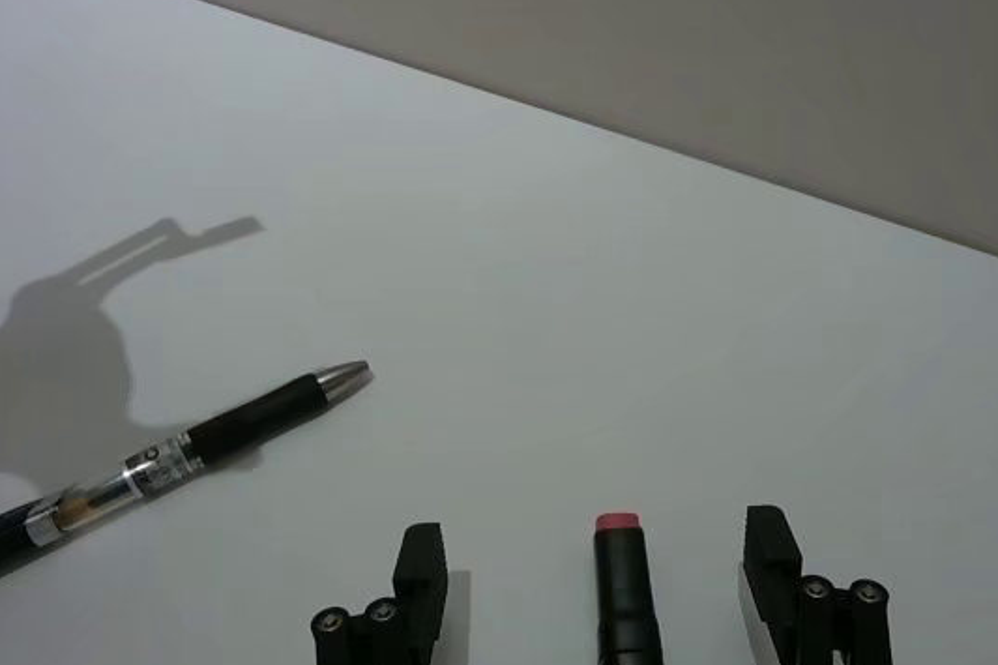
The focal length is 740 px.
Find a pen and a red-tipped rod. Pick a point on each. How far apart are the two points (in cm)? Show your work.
Pen: pixel (167, 463), depth ≈ 20.8 cm
Red-tipped rod: pixel (630, 637), depth ≈ 18.3 cm
Difference across the image ≈ 13.5 cm
Depth difference = 20.8 - 18.3 = 2.5 cm
Straight-line distance = √(difference across the image² + depth difference²) = √(13.5² + 2.5²) = 13.7 cm
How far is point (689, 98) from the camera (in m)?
0.320
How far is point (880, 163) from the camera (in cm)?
29.8
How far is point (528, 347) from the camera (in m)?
0.258
